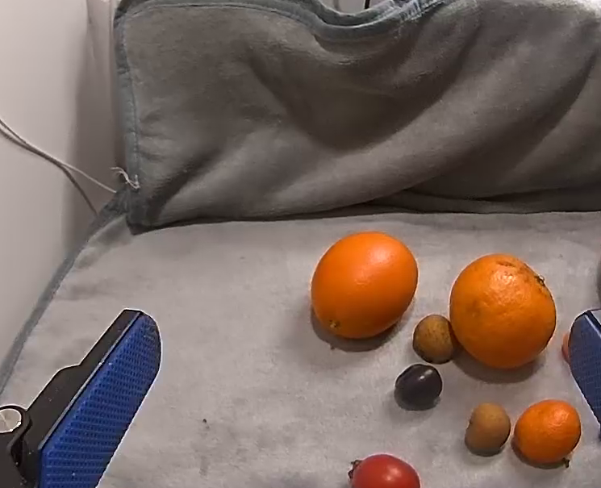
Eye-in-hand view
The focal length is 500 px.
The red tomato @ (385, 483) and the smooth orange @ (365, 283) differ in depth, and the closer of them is the red tomato.
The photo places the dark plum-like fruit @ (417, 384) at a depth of 27.2 cm.
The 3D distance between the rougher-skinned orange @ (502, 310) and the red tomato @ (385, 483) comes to 11.7 cm.
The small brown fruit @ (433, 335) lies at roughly 29.9 cm from the camera.
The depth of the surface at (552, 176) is 39.3 cm.
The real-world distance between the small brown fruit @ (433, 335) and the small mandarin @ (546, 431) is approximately 9.5 cm.
